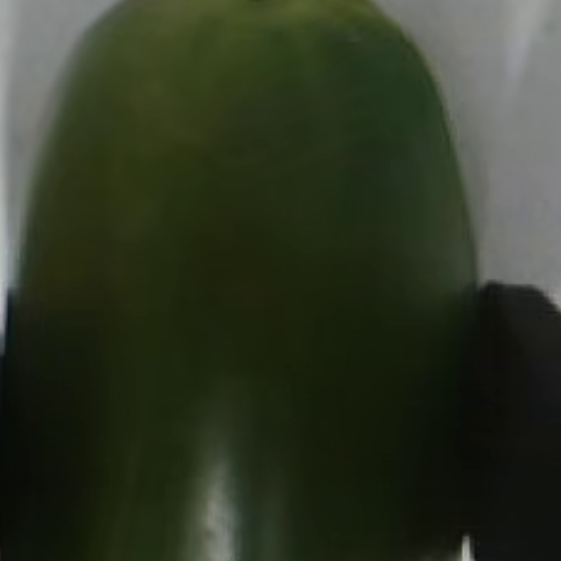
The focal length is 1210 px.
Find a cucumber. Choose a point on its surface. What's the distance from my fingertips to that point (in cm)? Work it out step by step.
Where the fingertips would meet: at (236, 370), depth ≈ 12.1 cm
Cucumber: at (238, 315), depth ≈ 9.4 cm
Forward = object depth - fingertip depth = 9.4 - 12.1 = -2.7 cm
Right of the fingertips ≈ 0.0 cm
Down from the fingertips ≈ -1.0 cm
Total distance = √(forward² + right² + down²) = √((-2.7)² + 0.0² + (-1.0)²) = 2.9 cm
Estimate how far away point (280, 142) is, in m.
0.09
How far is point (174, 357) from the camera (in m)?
0.10
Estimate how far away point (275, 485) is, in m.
0.10
